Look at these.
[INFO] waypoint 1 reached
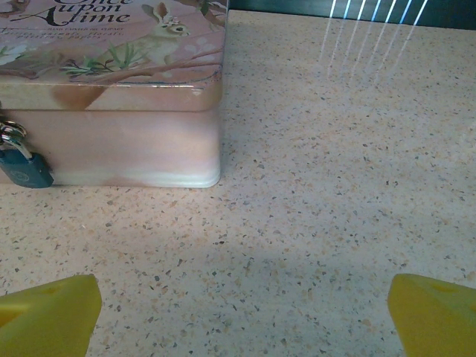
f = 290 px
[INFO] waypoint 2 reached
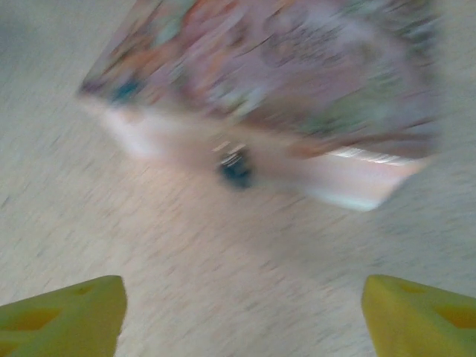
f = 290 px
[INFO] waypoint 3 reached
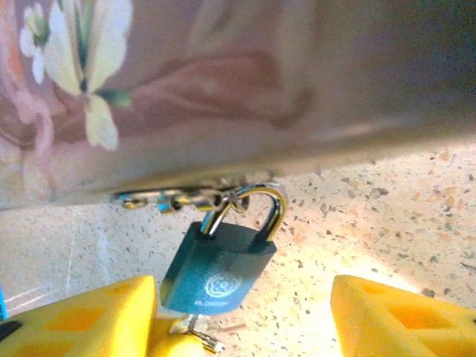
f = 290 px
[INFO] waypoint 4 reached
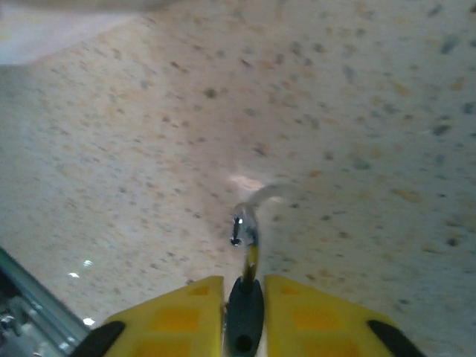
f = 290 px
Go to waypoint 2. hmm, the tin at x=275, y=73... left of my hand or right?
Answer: Looks like right.
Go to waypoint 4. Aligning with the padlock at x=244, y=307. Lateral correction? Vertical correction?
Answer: Adjust 0.1 centimeters to the right and 0.4 centimeters down.
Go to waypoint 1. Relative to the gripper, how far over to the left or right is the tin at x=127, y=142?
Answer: Around 6.8 centimeters to the left.
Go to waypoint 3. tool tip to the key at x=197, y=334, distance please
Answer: Close to 2.2 centimeters.
